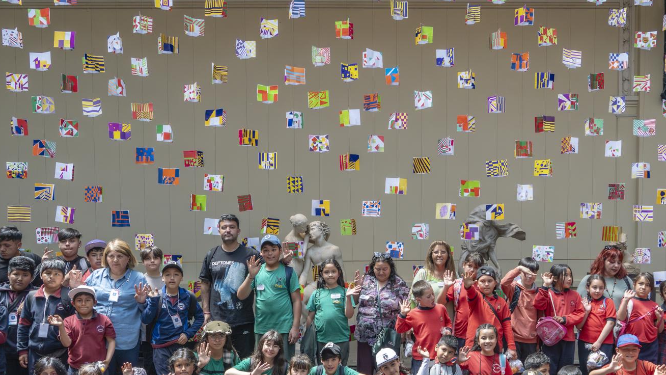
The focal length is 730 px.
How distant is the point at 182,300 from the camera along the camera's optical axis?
639cm

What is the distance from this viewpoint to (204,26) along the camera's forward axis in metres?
9.29

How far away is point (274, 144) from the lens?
9.21m

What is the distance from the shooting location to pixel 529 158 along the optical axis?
9.18 meters

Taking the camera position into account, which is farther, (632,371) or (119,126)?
(119,126)

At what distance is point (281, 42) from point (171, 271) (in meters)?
3.90

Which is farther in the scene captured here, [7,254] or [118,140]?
[118,140]

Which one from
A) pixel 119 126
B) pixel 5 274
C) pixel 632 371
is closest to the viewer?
pixel 632 371

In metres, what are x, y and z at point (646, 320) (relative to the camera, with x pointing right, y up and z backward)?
(2.72, -1.15, -6.17)

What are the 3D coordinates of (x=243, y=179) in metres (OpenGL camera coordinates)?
(-1.12, 0.10, -9.23)

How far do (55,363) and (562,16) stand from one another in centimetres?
706

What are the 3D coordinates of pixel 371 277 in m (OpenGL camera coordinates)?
(0.35, -0.82, -6.59)

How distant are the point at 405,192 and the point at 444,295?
90.4 inches

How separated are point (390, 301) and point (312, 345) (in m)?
0.85

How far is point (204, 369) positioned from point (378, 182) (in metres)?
3.73

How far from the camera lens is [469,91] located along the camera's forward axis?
9.20 m

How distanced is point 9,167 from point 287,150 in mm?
3180

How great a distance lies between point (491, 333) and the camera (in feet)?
19.2

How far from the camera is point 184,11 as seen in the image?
9264mm

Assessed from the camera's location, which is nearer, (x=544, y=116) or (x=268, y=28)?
(x=268, y=28)

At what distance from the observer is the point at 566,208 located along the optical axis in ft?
30.0

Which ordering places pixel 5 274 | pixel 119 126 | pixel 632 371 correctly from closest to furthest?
pixel 632 371 < pixel 5 274 < pixel 119 126

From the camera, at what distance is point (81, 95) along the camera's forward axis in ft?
30.3
